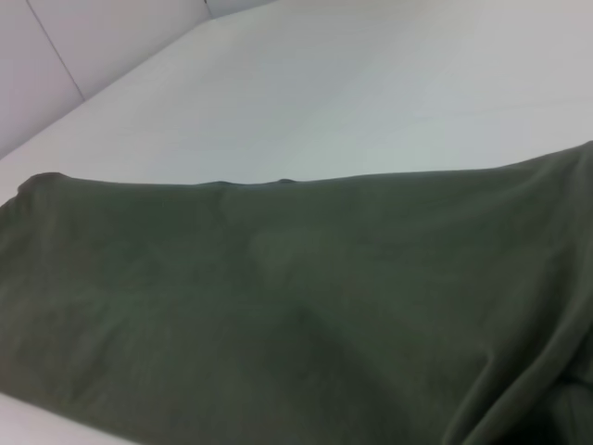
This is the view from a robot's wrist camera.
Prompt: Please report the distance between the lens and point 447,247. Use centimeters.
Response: 30.9 cm or so.

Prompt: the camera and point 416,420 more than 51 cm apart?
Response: nope

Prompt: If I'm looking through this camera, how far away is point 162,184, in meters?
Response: Point 162,184 sits about 0.552 m away.

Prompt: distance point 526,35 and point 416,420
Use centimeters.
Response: That's roughly 43.5 cm.

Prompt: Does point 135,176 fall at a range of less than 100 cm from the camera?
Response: yep

